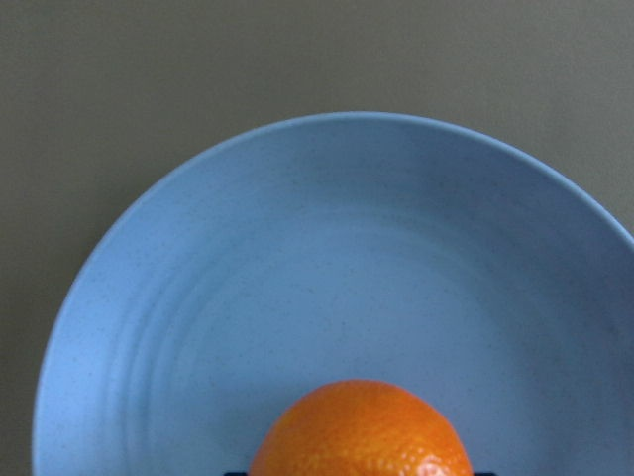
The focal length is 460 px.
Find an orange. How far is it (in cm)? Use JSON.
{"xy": [353, 426], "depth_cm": 12.5}
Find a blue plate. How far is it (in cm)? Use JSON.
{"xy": [401, 250], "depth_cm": 17.9}
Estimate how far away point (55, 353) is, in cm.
16.6
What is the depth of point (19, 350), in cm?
20.5
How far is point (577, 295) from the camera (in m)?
0.16
